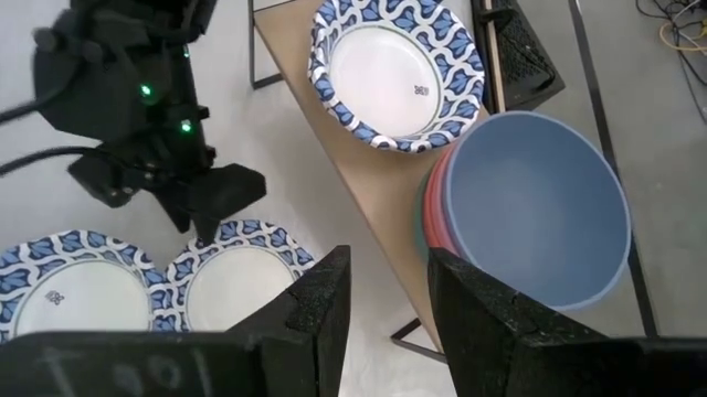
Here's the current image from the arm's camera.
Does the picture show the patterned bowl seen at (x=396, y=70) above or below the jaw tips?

above

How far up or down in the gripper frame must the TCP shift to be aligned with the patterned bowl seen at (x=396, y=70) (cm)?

up 5.3

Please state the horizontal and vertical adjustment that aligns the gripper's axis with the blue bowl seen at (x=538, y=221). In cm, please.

right 14.3; down 6.8

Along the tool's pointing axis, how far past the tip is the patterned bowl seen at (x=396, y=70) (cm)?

31.6

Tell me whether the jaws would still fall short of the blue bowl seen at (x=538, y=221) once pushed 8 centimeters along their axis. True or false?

true

